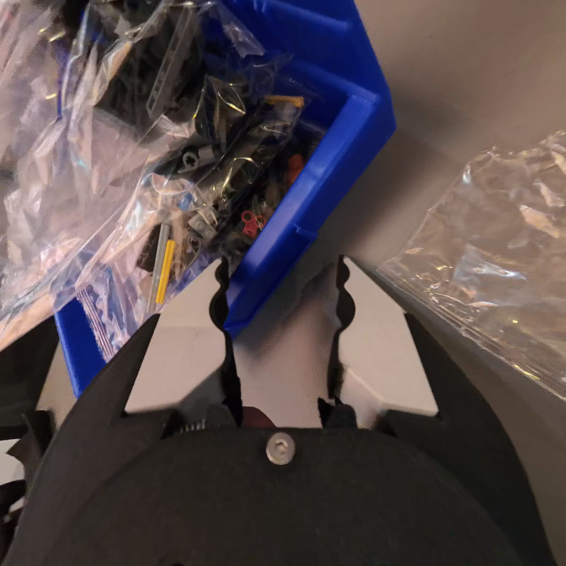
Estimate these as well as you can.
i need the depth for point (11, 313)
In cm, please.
approximately 11.5cm
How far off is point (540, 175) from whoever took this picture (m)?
approximately 0.104m
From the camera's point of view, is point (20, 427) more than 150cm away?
nope
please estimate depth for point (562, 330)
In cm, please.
approximately 10.0cm
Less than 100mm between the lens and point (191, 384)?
yep
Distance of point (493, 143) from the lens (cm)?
approximately 11.3cm
